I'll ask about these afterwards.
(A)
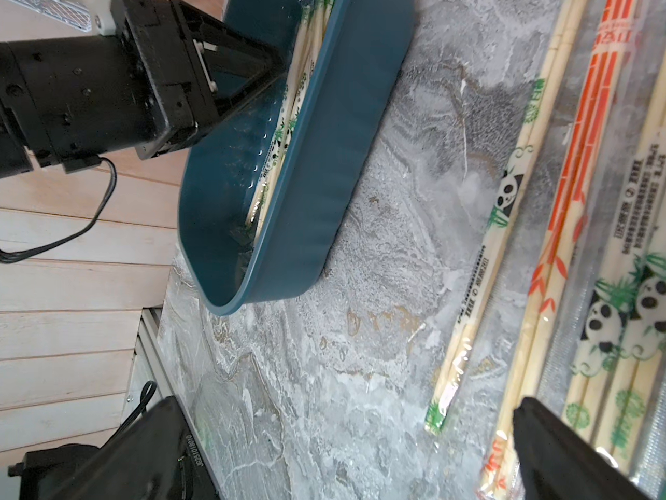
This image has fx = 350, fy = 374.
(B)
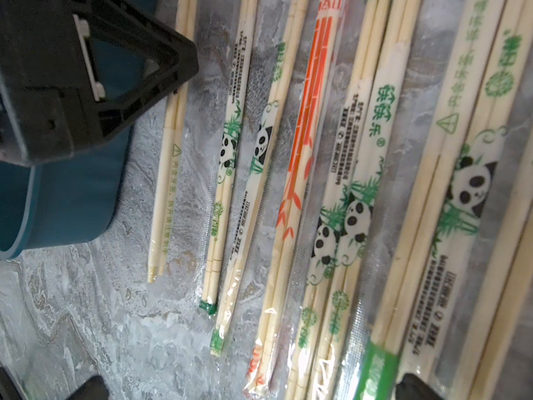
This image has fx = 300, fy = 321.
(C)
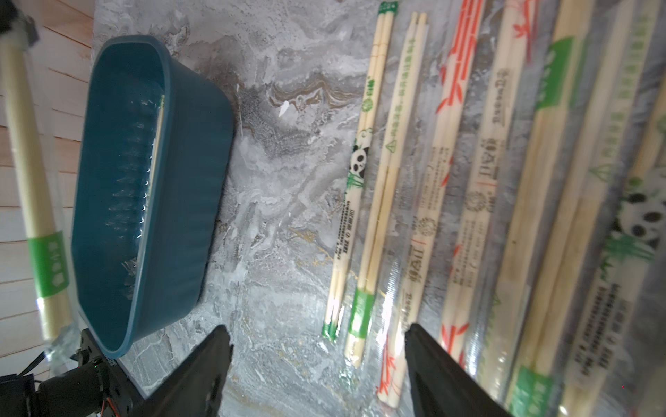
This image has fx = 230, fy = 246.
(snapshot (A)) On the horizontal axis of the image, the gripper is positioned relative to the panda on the left.
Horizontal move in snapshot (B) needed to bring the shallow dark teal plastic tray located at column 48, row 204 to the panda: right.
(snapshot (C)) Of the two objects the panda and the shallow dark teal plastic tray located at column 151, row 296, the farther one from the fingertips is the shallow dark teal plastic tray.
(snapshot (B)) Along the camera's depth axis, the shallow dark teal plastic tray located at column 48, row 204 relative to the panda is farther.
